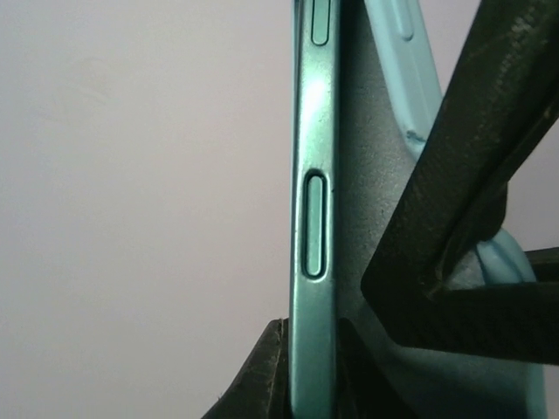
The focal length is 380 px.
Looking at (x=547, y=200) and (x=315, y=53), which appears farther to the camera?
(x=547, y=200)

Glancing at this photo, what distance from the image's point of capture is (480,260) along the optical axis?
62 mm

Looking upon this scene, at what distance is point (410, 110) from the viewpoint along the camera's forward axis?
0.07 metres

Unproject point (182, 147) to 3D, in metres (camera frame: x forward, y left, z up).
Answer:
(0.412, 0.104, 0.066)

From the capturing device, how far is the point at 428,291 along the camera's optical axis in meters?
0.07

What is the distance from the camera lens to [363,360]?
70mm

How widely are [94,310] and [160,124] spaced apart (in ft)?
0.71

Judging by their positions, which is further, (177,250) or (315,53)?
(177,250)

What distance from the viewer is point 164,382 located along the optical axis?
1.382 feet

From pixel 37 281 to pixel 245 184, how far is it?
0.25 m

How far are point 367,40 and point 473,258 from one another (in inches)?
2.41

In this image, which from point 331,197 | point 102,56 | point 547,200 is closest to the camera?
point 331,197

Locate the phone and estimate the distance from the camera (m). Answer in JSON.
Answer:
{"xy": [314, 218], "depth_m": 0.072}

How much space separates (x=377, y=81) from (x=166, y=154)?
1.158 feet

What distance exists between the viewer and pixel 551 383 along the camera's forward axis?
15.95 inches

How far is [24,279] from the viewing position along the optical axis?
42.7cm

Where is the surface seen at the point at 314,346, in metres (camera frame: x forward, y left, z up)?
(0.068, -0.006, -0.025)

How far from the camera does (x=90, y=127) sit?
0.42 metres
